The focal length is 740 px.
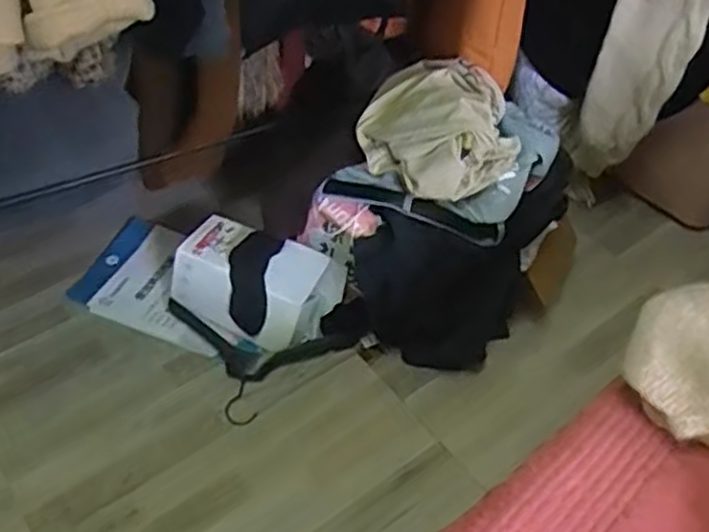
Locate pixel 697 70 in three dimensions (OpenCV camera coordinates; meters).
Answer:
(0.589, -0.337, 1.263)

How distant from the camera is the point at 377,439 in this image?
1183mm

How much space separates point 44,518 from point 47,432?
14.1 centimetres

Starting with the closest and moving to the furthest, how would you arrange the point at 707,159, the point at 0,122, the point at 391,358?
the point at 0,122 → the point at 391,358 → the point at 707,159

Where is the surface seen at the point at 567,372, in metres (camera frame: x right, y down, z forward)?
(0.366, 0.184, 1.263)

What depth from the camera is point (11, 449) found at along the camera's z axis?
3.744 ft

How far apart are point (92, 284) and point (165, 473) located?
0.398 metres

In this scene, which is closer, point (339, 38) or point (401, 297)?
point (401, 297)

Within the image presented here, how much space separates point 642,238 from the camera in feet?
4.865

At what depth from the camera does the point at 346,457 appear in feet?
3.835

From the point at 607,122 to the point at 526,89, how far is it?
0.160 m

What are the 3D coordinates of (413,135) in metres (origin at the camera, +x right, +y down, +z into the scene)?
(0.091, -0.203, 1.138)

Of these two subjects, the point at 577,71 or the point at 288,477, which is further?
the point at 577,71

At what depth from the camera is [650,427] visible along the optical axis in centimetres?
72.6

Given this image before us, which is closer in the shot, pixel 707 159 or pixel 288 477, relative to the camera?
pixel 288 477

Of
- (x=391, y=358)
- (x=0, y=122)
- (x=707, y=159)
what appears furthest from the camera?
(x=707, y=159)

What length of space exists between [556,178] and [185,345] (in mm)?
688

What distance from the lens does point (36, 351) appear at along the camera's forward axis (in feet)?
4.136

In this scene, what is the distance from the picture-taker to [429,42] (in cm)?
140.6

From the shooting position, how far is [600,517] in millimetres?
660

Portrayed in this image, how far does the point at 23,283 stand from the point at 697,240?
1.309m

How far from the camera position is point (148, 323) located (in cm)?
131.3

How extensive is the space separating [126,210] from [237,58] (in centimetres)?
46.8
